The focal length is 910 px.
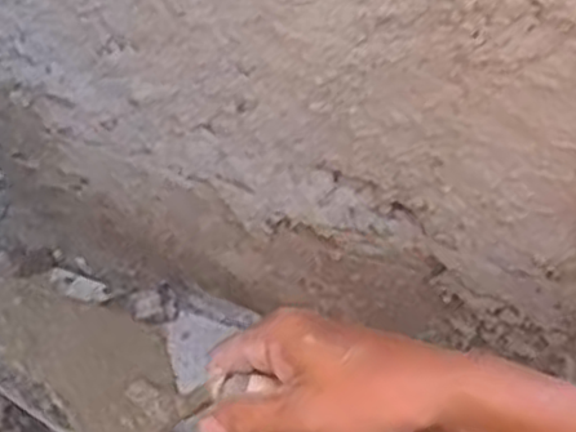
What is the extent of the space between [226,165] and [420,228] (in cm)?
14.4

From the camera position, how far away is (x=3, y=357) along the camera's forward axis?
1.583 feet

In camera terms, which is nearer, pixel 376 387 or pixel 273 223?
pixel 376 387

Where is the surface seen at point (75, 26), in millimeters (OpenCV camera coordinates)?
(-138, -124, 581)

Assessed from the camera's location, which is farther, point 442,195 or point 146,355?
point 442,195

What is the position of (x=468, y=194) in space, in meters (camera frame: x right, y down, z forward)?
(0.116, -0.015, 0.600)

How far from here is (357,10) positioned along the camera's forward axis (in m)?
0.502

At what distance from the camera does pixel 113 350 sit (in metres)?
0.516

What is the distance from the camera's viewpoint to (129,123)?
0.649m

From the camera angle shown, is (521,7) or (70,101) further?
(70,101)

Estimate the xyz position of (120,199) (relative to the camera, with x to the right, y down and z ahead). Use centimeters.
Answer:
(-13.3, -1.4, 71.9)

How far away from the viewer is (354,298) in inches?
28.75

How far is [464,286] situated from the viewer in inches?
26.22

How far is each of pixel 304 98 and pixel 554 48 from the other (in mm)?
157

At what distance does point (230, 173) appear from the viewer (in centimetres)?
65.7

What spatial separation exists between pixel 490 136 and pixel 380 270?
17.0cm

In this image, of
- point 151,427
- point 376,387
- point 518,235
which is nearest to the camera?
point 376,387

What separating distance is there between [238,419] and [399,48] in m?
0.223

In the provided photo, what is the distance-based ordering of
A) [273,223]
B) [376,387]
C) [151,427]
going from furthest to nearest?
[273,223], [151,427], [376,387]

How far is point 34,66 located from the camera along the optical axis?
631 mm

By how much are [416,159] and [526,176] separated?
68 millimetres

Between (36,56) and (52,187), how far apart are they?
14.2 cm

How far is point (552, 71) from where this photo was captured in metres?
0.494
